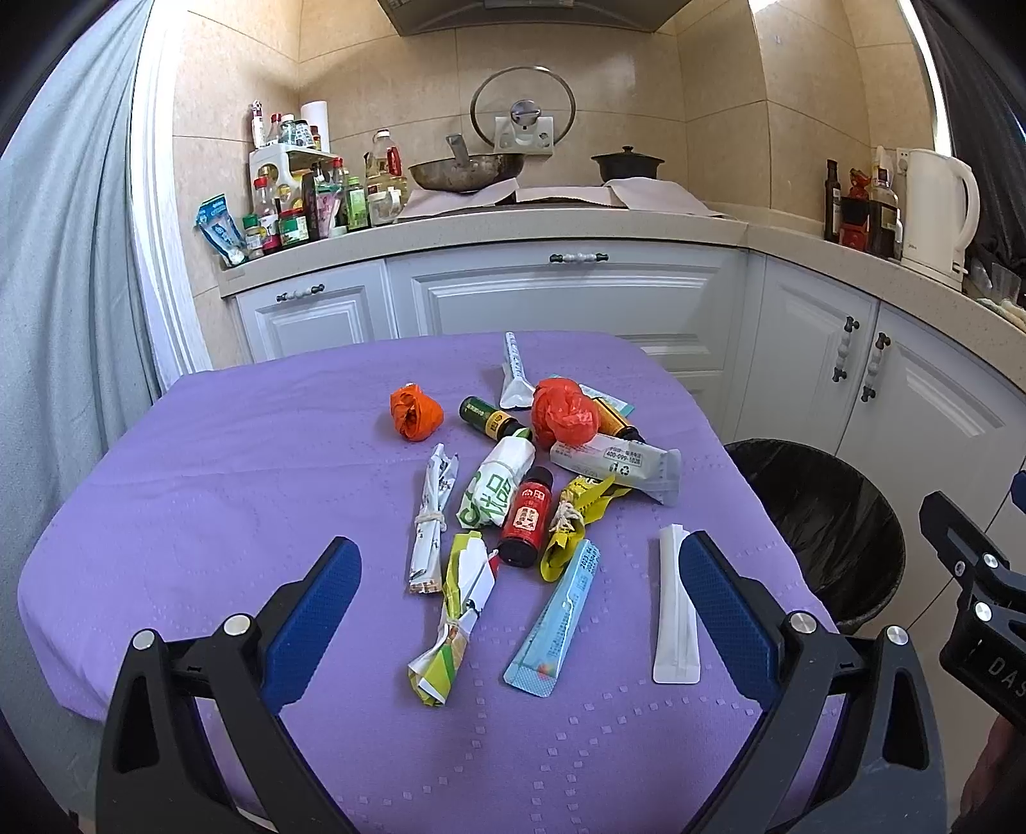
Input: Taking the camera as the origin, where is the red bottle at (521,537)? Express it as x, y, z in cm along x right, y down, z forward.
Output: (0.1, 5.6, 20.5)
